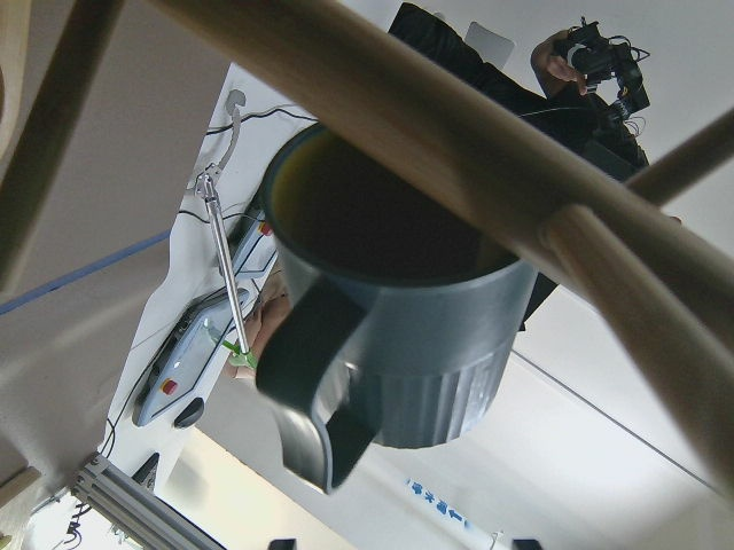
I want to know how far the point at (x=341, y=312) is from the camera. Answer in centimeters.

12.4 centimeters

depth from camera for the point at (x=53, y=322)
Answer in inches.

16.5 inches

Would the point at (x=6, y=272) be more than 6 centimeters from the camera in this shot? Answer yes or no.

Yes

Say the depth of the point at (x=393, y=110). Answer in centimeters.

11.2 centimeters

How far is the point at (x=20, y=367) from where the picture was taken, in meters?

0.417 meters

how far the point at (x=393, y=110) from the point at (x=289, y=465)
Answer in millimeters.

95 millimeters

